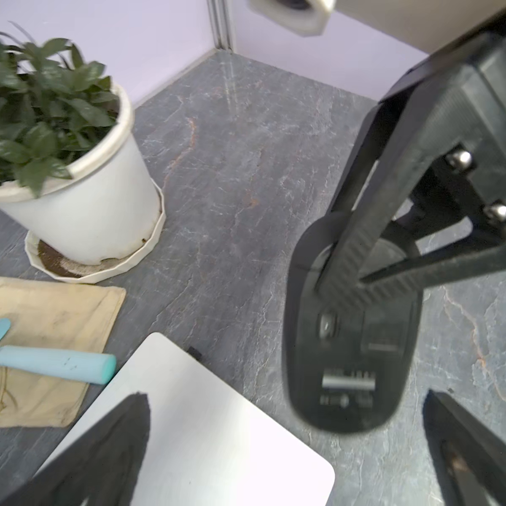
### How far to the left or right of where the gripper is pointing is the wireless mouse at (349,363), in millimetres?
right: 26 mm

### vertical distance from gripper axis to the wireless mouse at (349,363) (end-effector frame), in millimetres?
up: 3 mm

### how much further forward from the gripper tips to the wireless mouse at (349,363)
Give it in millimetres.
approximately 16 mm

